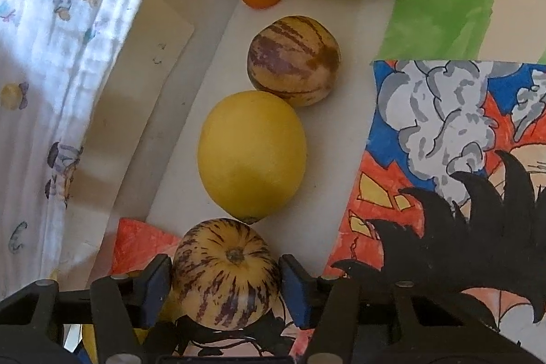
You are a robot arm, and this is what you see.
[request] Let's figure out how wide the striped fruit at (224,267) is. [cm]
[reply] Maybe 4.2 cm.
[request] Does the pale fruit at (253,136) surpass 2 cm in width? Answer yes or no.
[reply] Yes
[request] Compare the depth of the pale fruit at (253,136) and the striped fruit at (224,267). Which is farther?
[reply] My answer is the pale fruit.
